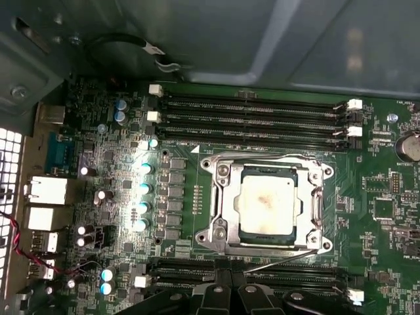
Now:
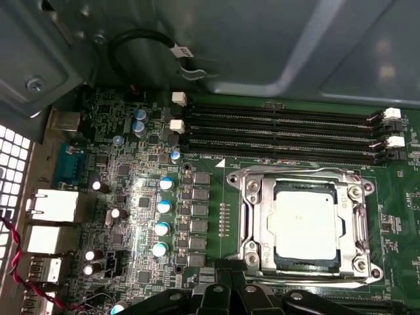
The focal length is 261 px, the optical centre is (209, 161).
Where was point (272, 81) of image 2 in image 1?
[244, 72]
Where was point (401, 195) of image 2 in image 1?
[357, 178]
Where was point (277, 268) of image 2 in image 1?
[241, 241]
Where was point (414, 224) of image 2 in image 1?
[366, 204]
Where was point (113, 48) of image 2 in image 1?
[88, 50]
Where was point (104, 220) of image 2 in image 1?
[92, 199]
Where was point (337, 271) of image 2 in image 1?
[293, 244]
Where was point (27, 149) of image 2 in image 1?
[19, 143]
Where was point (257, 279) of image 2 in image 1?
[224, 251]
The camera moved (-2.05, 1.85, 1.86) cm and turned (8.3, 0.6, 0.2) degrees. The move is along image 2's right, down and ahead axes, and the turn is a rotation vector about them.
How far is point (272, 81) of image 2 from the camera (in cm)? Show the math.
In image 1: (244, 72)
Lens distortion: small
With the camera's turn undone = (244, 72) rotated by (-8.3, -0.6, -0.2) degrees = (240, 112)
Disparity in x = 240 - 272 = -32 px
Pixels from centre = 240 - 209 = 31 px
Depth = (focal length * move right - pixels from centre * move ahead) / disparity = (261 * (-2.05) - 31 * 1.86) / (-32) = (-535.05 - 57.66) / (-32) = -592.71 / (-32) = 18.5 cm
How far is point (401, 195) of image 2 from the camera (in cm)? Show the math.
In image 1: (357, 178)
Lens distortion: small
With the camera's turn undone = (357, 178) rotated by (-8.3, -0.6, -0.2) degrees = (356, 216)
Disparity in x = 356 - 401 = -45 px
Pixels from centre = 356 - 209 = 147 px
Depth = (focal length * move right - pixels from centre * move ahead) / disparity = (261 * (-2.05) - 147 * 1.86) / (-45) = (-535.05 - 273.42) / (-45) = -808.47 / (-45) = 18.0 cm
